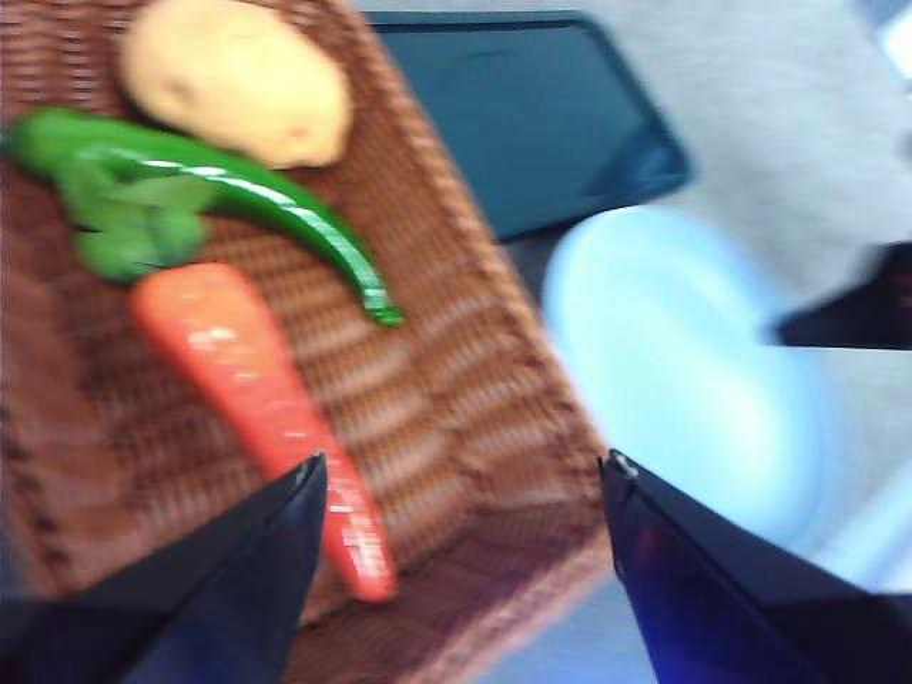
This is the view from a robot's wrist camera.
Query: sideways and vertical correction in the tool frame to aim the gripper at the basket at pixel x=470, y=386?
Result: Right: 0.2 centimetres; down: 4.7 centimetres.
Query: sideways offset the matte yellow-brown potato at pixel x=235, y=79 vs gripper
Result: Left: 9.2 centimetres.
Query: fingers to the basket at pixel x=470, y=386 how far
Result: 15.5 centimetres.
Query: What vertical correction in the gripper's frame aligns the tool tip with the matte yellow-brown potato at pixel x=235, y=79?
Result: Up: 8.0 centimetres.
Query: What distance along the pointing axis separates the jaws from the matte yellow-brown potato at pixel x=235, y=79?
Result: 16.5 centimetres.
